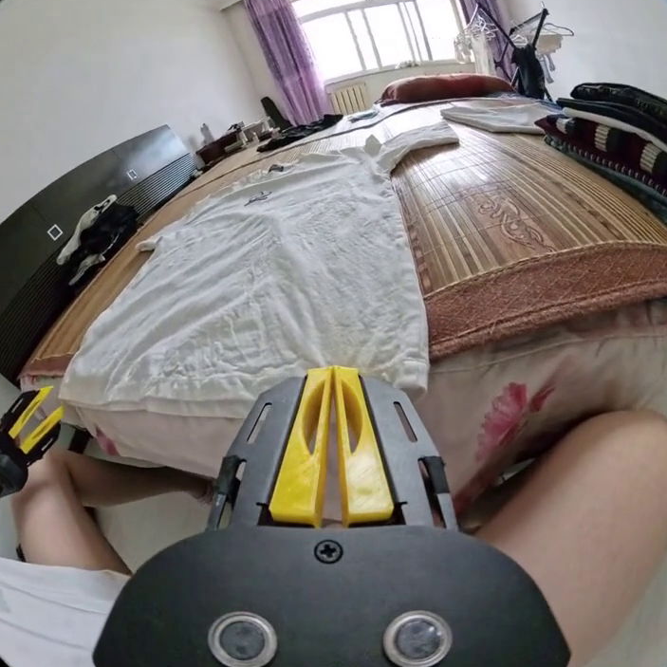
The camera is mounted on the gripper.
Operator: Need to know if point (130, 233) is further from the camera than point (140, 291).
Robot: Yes
Operator: whats closer to the camera point (264, 344) or point (100, 258)
Robot: Point (264, 344)
Operator: For this image, is the camera closer to point (212, 402) or not, when compared with point (203, 205)?
Robot: Yes
Operator: Along the viewing direction, how far away is point (359, 105)?
Robot: Around 3607 mm
